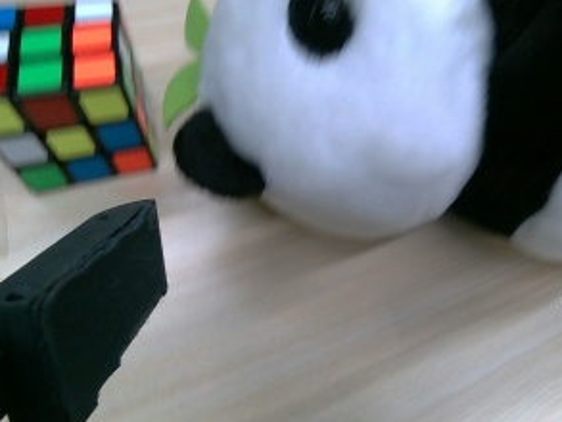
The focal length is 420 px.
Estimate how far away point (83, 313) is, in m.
0.062
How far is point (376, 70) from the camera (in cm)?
11.7
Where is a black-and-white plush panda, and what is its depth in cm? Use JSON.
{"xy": [417, 93], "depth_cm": 11.7}
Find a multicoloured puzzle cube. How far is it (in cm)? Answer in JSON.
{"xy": [48, 91], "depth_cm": 14.9}
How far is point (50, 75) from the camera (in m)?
0.152
